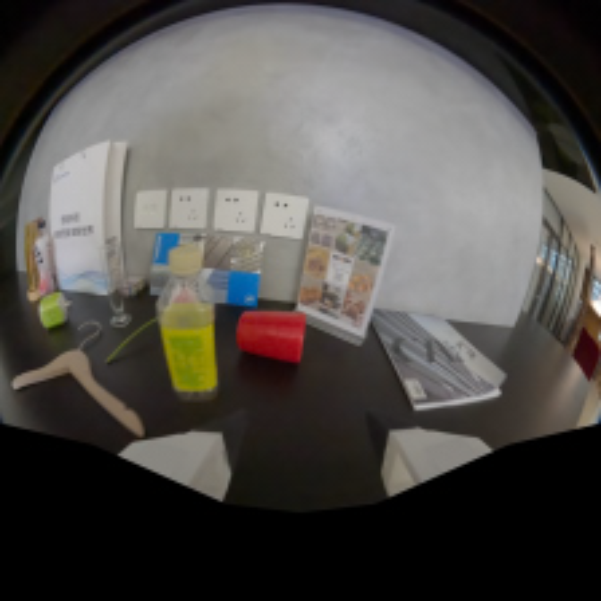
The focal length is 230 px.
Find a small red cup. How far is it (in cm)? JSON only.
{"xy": [275, 334], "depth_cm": 31.2}
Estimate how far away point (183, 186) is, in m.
0.40
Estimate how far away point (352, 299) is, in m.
0.41
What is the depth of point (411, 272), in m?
0.52
